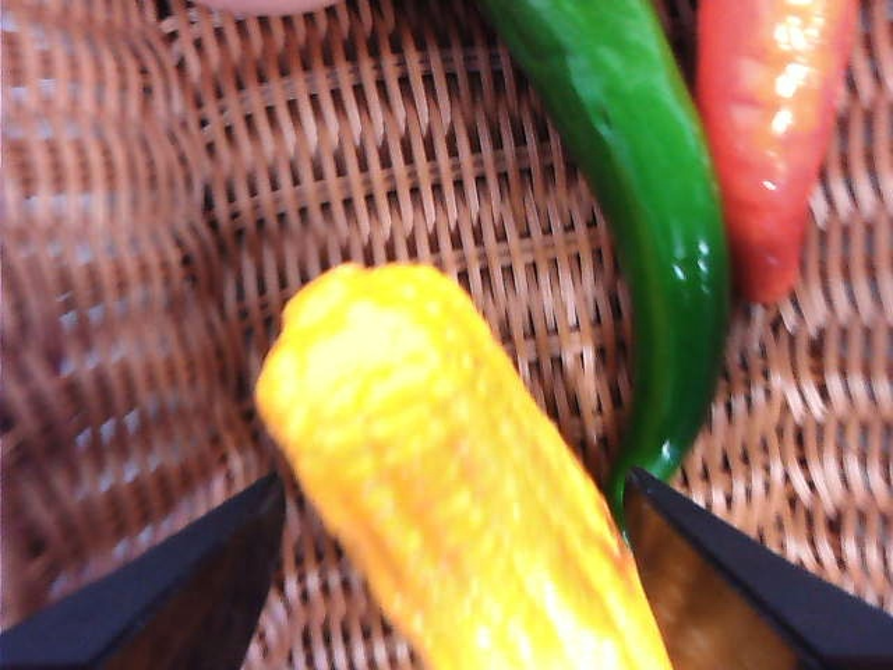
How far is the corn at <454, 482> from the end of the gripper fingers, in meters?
0.017
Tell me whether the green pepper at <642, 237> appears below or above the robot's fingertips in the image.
above
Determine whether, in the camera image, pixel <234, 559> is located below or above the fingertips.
below
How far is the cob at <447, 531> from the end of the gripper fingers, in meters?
0.015
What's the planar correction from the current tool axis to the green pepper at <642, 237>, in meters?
0.038 right; 0.044 up
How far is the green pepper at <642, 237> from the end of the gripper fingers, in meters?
0.064
